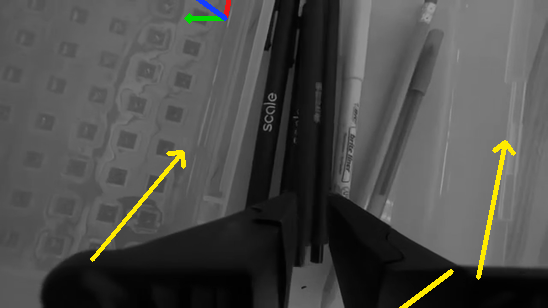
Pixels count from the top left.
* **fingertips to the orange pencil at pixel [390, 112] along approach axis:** 5.3 centimetres
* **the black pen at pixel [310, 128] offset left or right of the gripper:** 0.6 centimetres to the right
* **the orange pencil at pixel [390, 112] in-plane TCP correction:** 5.1 centimetres to the right and 2.7 centimetres up
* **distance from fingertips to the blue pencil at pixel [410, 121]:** 8.5 centimetres
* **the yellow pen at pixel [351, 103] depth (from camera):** 13.7 centimetres
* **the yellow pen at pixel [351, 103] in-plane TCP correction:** 2.7 centimetres to the right and 3.4 centimetres up
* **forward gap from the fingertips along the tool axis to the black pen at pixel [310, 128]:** 3.0 centimetres
